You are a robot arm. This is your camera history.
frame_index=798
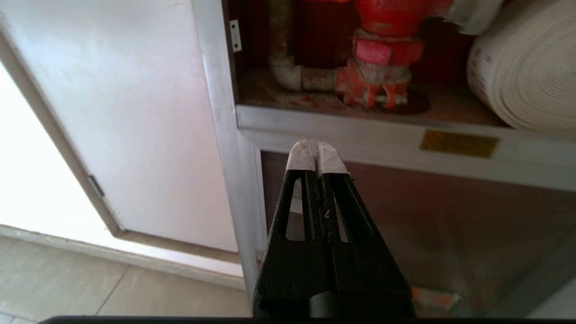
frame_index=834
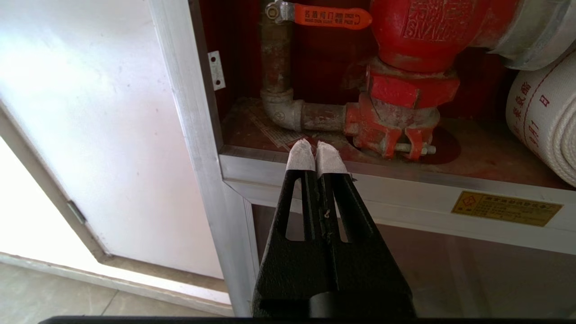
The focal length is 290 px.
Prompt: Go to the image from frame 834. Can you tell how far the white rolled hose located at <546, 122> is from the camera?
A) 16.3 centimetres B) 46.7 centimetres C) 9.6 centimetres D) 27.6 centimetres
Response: D

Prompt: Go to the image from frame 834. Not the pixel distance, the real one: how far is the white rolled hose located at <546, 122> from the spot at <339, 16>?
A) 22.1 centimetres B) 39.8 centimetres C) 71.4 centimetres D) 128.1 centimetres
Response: A

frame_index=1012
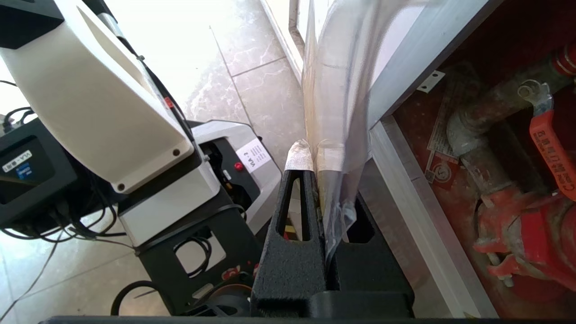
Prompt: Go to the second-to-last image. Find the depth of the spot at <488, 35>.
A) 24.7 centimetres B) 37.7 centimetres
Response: A

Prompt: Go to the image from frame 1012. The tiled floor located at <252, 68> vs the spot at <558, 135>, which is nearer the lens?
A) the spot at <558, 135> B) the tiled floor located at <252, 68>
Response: A

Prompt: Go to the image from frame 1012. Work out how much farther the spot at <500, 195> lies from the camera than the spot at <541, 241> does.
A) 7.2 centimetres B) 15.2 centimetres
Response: A

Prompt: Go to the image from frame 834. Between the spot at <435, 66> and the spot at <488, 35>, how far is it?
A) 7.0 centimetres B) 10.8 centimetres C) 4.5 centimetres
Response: C

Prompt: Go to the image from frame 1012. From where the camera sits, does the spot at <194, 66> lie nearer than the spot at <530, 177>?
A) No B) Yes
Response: A

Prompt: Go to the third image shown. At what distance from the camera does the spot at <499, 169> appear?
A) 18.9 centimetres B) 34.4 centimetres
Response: B

